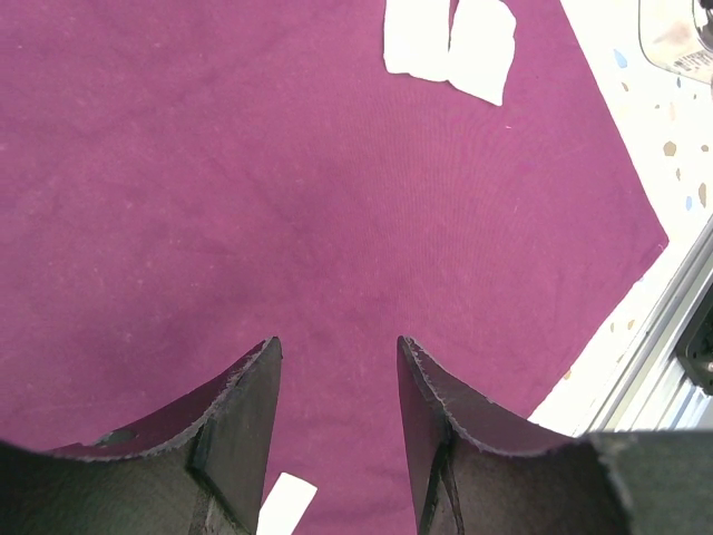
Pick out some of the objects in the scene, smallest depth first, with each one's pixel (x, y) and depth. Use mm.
1. maroon cloth: [187, 185], 222 mm
2. white paper piece: [290, 497], 247 mm
3. white paper piece: [416, 31], 276 mm
4. white paper piece: [480, 56], 299 mm

